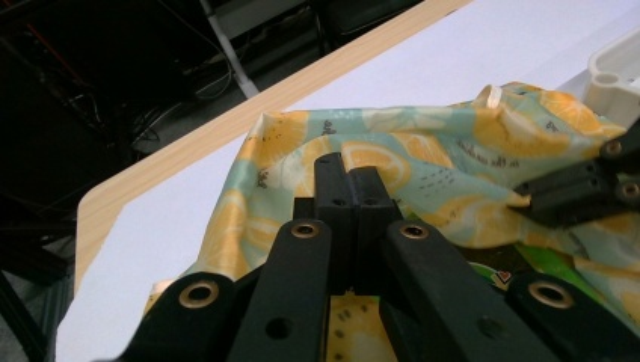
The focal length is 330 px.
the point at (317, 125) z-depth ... 0.16 metres
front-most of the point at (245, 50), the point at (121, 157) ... The point at (121, 157)
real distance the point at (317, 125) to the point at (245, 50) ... 1.97 metres
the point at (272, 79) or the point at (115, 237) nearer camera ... The point at (115, 237)
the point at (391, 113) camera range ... 0.16 metres
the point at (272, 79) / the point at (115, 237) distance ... 1.47 metres
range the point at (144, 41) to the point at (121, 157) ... 0.54 metres
